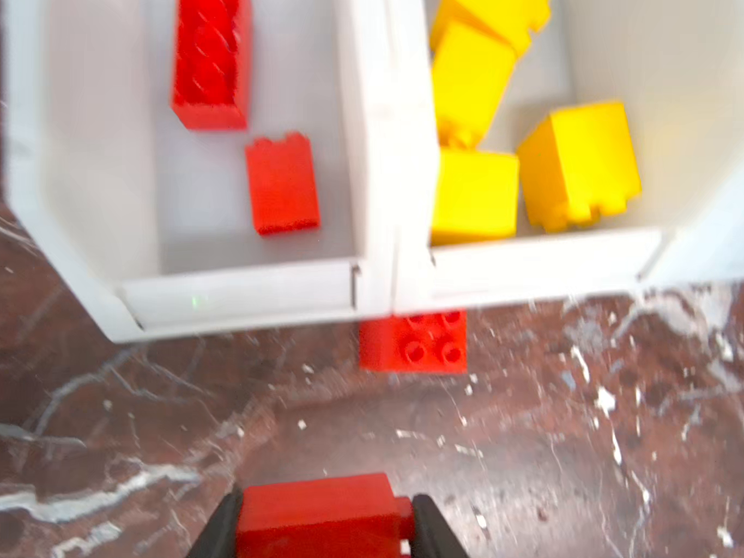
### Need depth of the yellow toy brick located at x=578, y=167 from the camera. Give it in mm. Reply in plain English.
It's roughly 157 mm from the lens.

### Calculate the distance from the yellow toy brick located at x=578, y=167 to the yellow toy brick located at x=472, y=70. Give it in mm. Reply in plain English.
Best guess: 60 mm.

